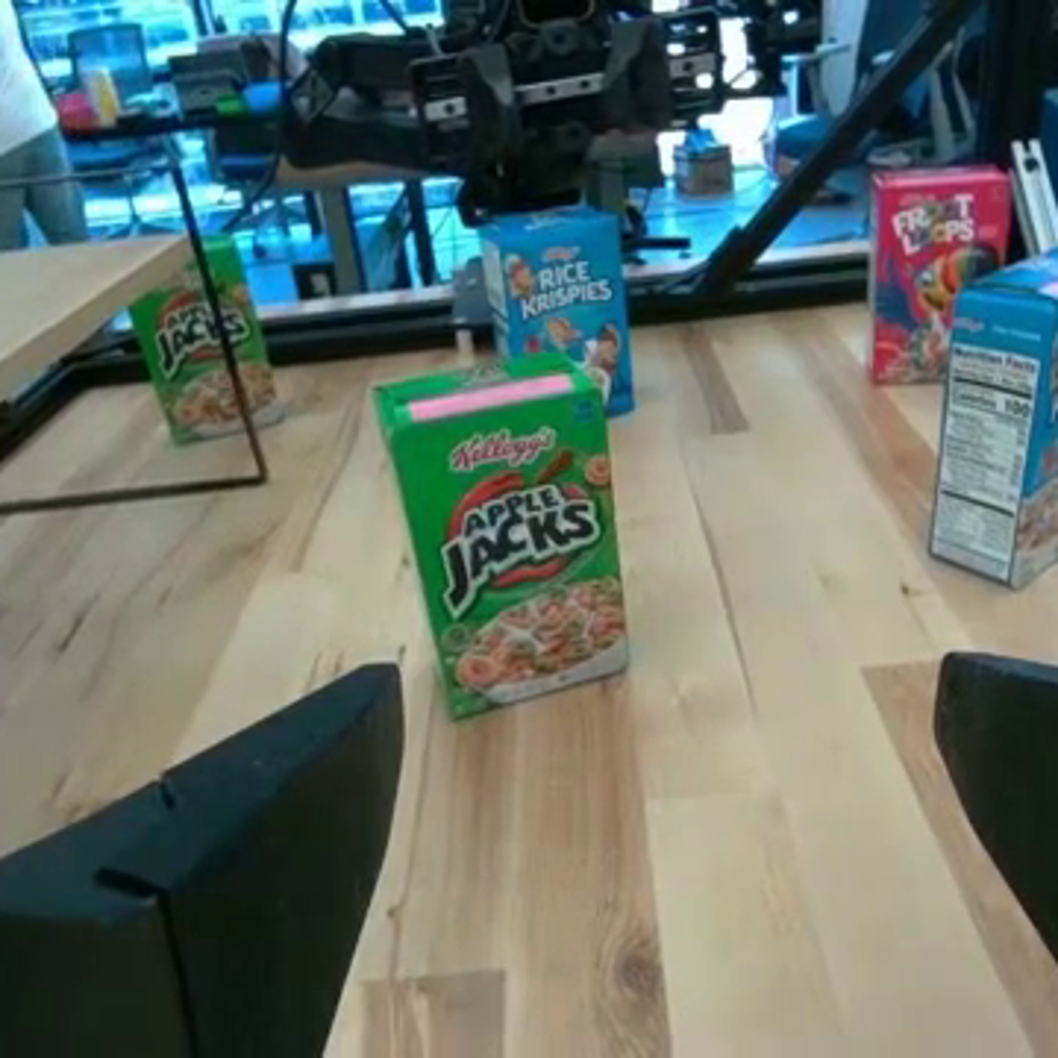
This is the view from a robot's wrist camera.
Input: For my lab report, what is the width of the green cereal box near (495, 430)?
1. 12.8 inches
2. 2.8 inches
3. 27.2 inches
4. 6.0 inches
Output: 2. 2.8 inches
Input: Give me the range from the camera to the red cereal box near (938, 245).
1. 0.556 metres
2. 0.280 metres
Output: 1. 0.556 metres
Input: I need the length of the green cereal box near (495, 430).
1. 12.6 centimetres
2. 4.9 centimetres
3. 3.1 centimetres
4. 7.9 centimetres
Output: 1. 12.6 centimetres
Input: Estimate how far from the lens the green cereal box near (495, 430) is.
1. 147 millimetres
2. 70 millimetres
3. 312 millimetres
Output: 3. 312 millimetres
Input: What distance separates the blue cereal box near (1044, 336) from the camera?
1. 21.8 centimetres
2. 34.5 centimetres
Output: 2. 34.5 centimetres
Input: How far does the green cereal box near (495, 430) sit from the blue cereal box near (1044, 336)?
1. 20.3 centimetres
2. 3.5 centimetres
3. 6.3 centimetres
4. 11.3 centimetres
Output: 1. 20.3 centimetres
